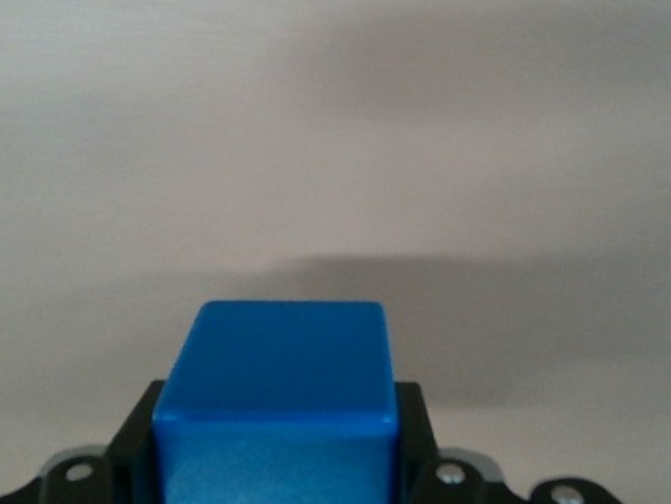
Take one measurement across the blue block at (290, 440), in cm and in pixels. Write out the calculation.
Physical size ≈ 4.6 cm
Endpoints: (156, 440), (394, 440)
Size in the image = 394 - 156 = 238 px
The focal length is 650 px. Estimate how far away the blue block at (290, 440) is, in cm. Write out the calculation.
Depth = focal length * physical size / size in the image = 650 * 4.6 / 238 = 12.6 cm
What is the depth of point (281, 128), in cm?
19.5
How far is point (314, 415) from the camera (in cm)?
12.5
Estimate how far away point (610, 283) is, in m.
0.199
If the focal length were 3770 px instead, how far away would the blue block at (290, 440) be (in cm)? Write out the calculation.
Depth = focal length * physical size / size in the image = 3770 * 4.6 / 238 = 72.9 cm
